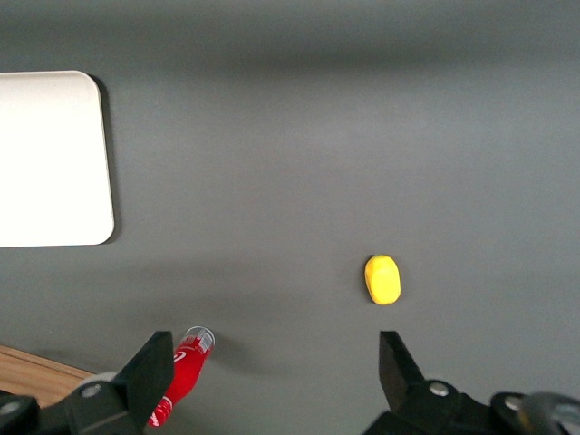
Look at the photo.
Relative to the camera, the surface at (246, 231) sits at a depth of 56.7 centimeters.
Going straight from the surface at (323, 41) to the surface at (266, 220) covers 28.7 centimeters.
The camera sees the surface at (531, 379) at a depth of 61.5 centimeters.
The surface at (266, 220) has a depth from the camera of 56.5 centimeters.
